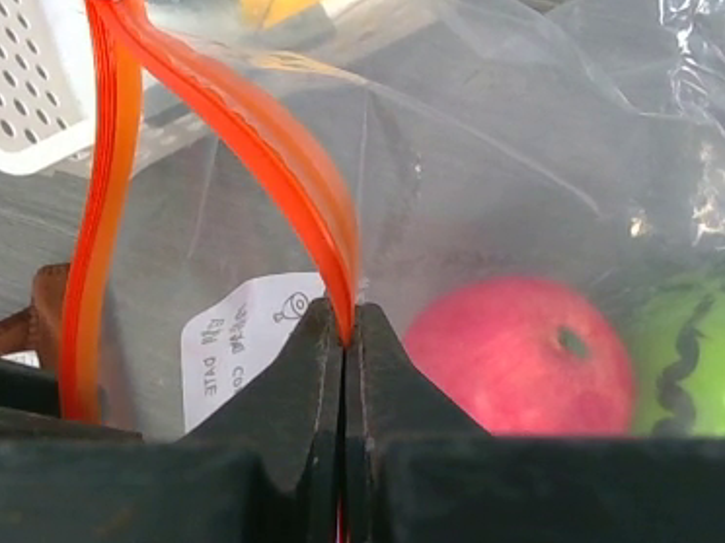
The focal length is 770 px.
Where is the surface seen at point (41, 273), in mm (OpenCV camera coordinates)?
(-152, 1, 362)

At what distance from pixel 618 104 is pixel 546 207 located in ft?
0.183

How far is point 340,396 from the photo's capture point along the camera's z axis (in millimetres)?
102

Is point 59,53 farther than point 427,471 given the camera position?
Yes

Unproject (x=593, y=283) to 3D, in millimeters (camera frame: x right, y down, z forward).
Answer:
(98, 5, 328)

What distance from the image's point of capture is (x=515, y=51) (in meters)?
0.340

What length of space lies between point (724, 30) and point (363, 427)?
1.032 feet

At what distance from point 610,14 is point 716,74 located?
2.08 inches

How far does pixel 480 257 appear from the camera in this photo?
1.107 ft

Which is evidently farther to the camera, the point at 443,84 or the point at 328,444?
the point at 443,84

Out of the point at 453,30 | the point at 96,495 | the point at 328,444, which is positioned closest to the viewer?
the point at 96,495

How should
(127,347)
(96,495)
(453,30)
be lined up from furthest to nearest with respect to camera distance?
1. (127,347)
2. (453,30)
3. (96,495)

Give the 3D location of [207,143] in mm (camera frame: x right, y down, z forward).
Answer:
(-73, -60, 356)

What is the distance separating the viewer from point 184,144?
1.173 ft

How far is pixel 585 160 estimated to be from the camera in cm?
33.5

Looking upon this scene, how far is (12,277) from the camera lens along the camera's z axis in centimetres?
37.8

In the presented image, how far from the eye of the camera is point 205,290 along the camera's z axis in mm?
363

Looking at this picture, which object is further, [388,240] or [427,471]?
[388,240]

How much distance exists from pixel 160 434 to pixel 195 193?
0.374 feet

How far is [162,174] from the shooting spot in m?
0.367

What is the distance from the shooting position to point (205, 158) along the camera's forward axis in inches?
14.15

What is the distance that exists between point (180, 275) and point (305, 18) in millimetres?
141

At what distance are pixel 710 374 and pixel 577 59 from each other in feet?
0.488
